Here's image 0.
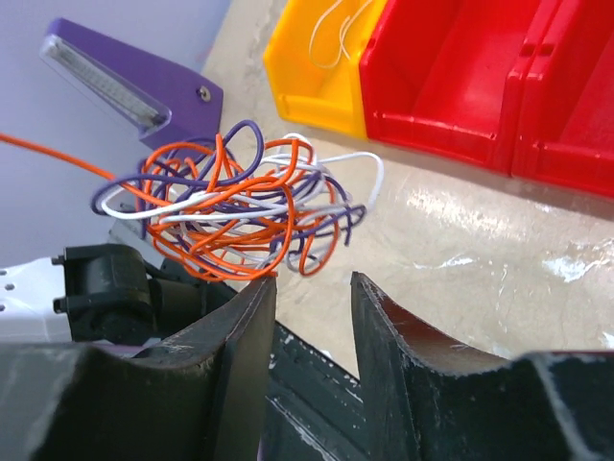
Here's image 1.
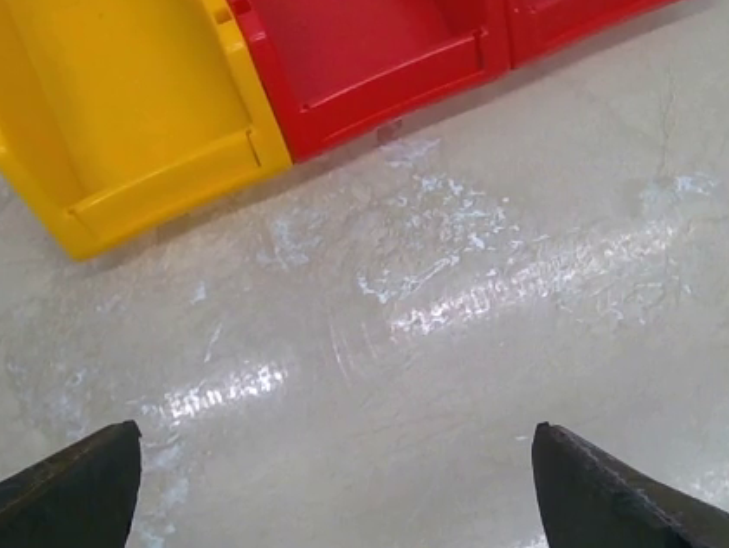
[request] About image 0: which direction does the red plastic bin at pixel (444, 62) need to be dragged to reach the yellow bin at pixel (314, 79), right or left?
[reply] left
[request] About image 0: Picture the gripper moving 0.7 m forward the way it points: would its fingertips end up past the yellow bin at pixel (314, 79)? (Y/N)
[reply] Y
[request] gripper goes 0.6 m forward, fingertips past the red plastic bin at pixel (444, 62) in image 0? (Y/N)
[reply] Y
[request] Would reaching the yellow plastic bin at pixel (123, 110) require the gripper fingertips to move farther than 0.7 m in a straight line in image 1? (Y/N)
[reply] N
